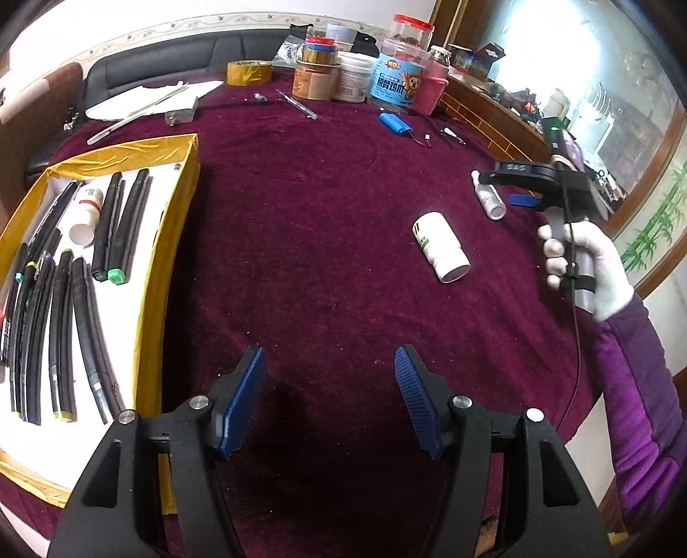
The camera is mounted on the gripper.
The real-world distance between the spot at 517,265 and the green-printed label at 428,244 is approximately 14.7 centimeters.
In terms of distance to the camera, between the green-printed label at 428,244 and the spot at 148,294 the larger belongs to the green-printed label at 428,244.
From where the picture was taken, the spot at 409,290 is about 20.6 centimeters away.
The distance from the spot at 460,93 to the spot at 442,436 is 148.6 centimeters.
The range from the camera to the spot at 517,265 is 26.4 centimeters.
Looking through the camera, the spot at 460,93 is about 96.6 centimeters away.
The range from the camera to the spot at 398,74 is 38.2 centimeters.
From the lens, the spot at 193,401 is about 7.2 centimeters away.
